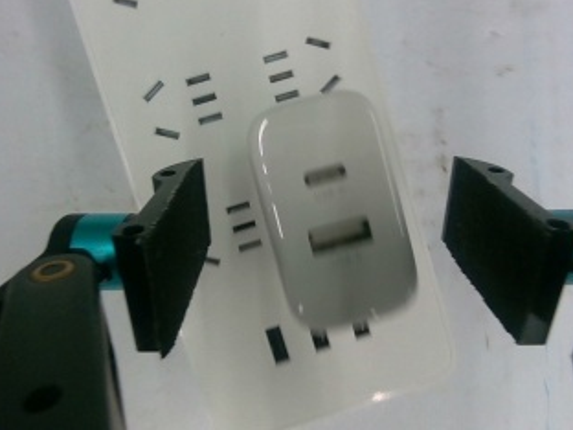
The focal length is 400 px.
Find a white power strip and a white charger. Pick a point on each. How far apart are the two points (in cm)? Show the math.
White power strip: at (208, 56), depth ~ 12.5 cm
White charger: at (324, 179), depth ~ 12.0 cm
Gap across the image ~ 5.3 cm
Depth gap = 12.5 - 12.0 = 0.5 cm
Distance = sqrt(gap across the image**2 + depth gap**2) = sqrt(5.3**2 + 0.5**2) = 5.3 cm
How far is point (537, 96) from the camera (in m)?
0.162
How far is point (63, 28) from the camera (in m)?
0.150
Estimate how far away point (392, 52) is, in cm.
15.8
